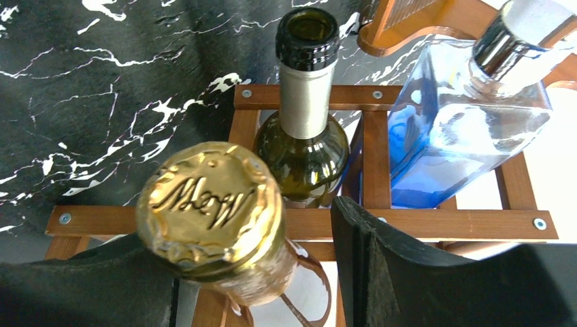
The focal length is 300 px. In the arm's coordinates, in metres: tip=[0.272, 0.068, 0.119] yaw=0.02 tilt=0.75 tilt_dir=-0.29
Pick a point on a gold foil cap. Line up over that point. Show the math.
Gold foil cap: at (209, 207)
Spot straight below the gripper: (160, 81)
Gap right in the image ≈ -0.030 m (measured parallel to the ground, though from here the point appears right of the landing spot)
Gap up in the image ≈ 0.088 m (measured parallel to the ground, though from here the point appears below the landing spot)
Image right, in the arm's axes = (cos(yaw), sin(yaw)) = (cos(0.02), sin(0.02)) = (1.000, 0.020)
Image up, in the arm's axes = (-sin(yaw), cos(yaw)) = (-0.020, 1.000)
Move = gap right × image right + gap up × image up = -0.030 × (1.000, 0.020) + 0.088 × (-0.020, 1.000) = (-0.032, 0.087) m
Goal = tip + move = (0.272, 0.068) + (-0.032, 0.087) = (0.240, 0.155) m
Length of the move = √((-0.032)² + 0.087²) = 0.093 m
Lined up before the move (within 0.02 m)? 0.093 ≥ 0.02, so no
